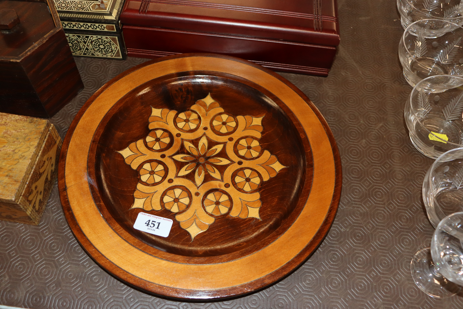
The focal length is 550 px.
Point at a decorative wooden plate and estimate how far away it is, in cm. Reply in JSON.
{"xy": [200, 176], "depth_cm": 68.7}
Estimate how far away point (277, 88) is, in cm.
73.2
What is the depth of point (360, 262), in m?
0.671
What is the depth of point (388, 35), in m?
0.890
